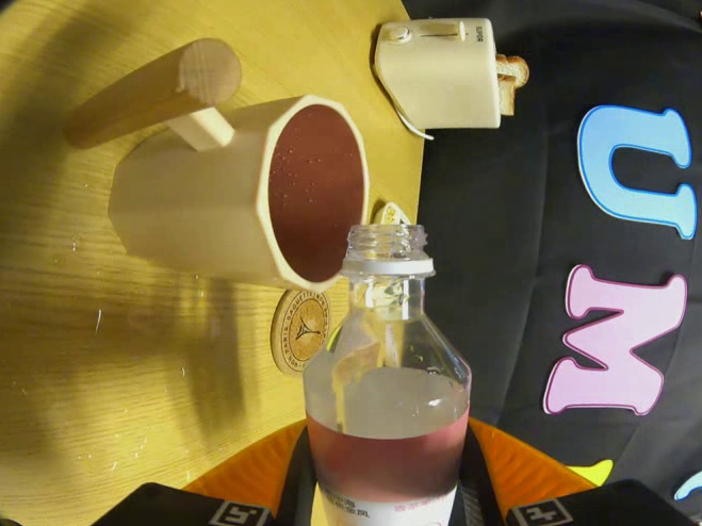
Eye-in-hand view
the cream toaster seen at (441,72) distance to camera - 0.361 meters
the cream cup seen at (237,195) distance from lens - 0.089 meters
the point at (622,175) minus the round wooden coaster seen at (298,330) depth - 0.260 meters
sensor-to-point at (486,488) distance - 0.077 meters
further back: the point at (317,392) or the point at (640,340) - The point at (640,340)
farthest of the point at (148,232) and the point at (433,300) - The point at (433,300)
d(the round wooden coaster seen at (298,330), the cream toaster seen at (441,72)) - 0.374 meters
